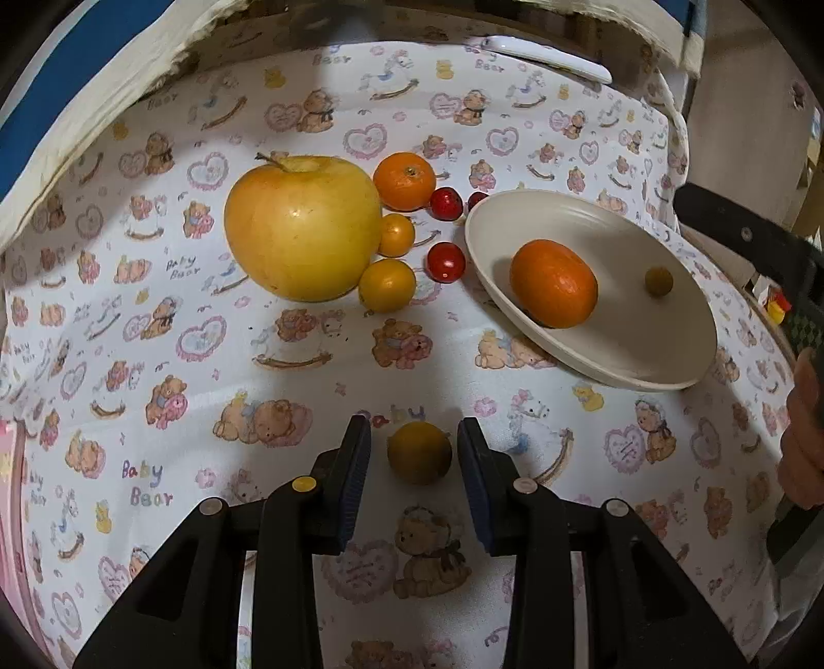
What is the camera-relative position of the big yellow apple, in mm, with the axes x forward, y right, z up? (131, -49, 55)
